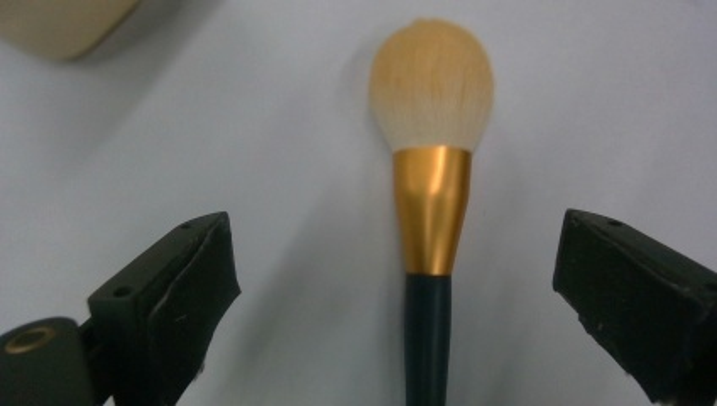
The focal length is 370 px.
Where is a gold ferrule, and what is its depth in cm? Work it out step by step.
Pixel: (432, 168)
Edges: (432, 148), (432, 274)
Size in pixels = 274 − 148 = 126 px
Physical size ≈ 4.4 cm
Distance = focal length × physical size / size in pixels = 370 × 4.4 / 126 = 12.9 cm
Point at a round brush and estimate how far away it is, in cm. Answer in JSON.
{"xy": [432, 76], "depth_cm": 12.6}
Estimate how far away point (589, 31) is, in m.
0.170
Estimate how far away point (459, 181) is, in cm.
13.0
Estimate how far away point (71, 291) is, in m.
0.136
